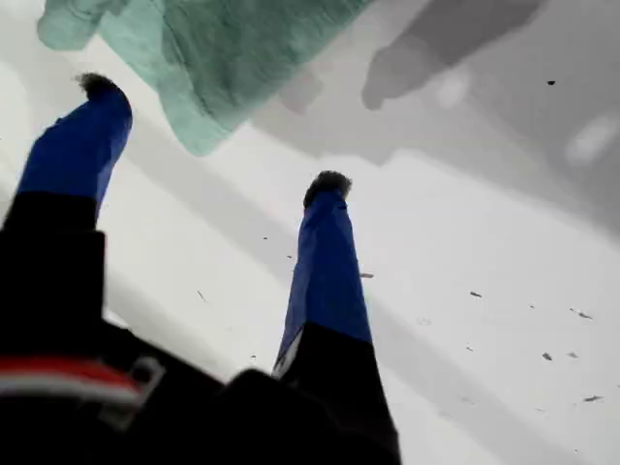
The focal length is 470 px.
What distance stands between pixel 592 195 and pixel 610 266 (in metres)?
0.030

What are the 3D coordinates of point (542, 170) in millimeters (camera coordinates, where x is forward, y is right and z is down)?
(157, 77, -21)

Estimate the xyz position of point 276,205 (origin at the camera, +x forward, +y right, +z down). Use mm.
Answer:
(225, -15, -13)

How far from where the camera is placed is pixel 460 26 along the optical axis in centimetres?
14.3

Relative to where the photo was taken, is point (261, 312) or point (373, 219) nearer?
point (373, 219)

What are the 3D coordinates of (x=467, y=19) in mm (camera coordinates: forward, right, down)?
(141, 47, -63)

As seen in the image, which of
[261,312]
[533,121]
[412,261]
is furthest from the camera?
[261,312]

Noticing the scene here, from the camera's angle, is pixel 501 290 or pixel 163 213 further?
pixel 163 213

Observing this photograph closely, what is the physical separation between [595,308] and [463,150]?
0.080 m

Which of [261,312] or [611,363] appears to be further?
[261,312]

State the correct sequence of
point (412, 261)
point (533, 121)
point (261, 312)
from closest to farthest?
point (533, 121)
point (412, 261)
point (261, 312)

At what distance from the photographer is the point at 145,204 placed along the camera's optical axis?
276 millimetres

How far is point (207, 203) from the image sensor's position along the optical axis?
24.9 centimetres

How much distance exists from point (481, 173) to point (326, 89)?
64 mm

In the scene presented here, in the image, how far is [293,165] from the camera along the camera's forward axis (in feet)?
0.675

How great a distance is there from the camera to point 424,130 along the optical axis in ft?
0.550

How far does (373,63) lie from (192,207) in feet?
0.443

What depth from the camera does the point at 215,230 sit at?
0.851ft

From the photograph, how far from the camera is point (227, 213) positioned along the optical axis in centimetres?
24.6

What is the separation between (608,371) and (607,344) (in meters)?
0.016

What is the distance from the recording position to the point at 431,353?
0.235 metres

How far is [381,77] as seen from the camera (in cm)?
16.4

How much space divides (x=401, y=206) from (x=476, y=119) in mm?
47
